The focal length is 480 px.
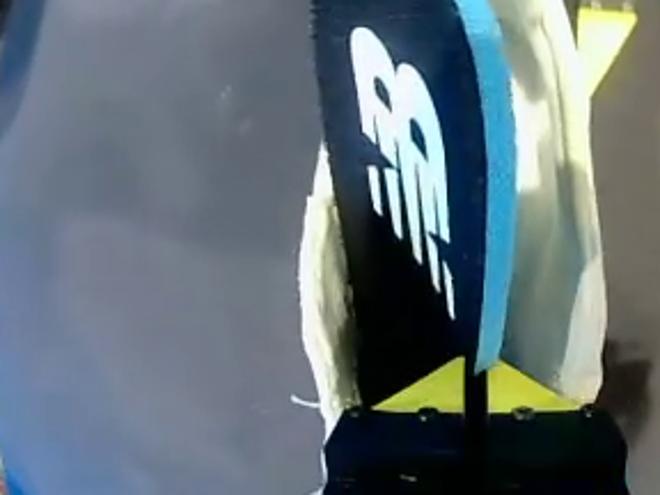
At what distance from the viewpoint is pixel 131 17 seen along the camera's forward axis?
0.268m

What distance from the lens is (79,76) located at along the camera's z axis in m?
0.285

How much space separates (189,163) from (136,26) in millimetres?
104

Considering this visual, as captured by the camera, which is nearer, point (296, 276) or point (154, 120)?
point (296, 276)

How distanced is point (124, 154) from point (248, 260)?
0.106 meters

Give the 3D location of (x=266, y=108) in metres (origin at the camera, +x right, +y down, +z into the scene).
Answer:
(-0.033, -0.066, 0.232)

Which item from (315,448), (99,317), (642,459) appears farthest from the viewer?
(99,317)

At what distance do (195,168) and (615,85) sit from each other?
21.0 cm

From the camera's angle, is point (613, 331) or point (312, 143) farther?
point (312, 143)

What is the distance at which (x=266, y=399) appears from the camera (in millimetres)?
239

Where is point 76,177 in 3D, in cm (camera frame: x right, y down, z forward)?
(-17.0, -3.7, 28.4)

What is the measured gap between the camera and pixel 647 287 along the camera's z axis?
17.3cm

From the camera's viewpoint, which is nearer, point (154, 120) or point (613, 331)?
point (613, 331)

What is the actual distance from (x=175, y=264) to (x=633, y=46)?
0.253m

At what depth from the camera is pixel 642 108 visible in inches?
6.68

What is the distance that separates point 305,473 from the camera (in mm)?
234

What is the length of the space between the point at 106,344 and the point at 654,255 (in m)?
0.305

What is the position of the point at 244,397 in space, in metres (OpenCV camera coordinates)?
(-0.048, 0.078, 0.244)

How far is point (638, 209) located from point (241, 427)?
0.732 ft

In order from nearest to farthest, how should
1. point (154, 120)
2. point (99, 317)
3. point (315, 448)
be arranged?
point (315, 448) < point (154, 120) < point (99, 317)

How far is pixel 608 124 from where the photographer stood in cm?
17.6

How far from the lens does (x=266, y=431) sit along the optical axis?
0.789ft

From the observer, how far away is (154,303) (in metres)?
0.262
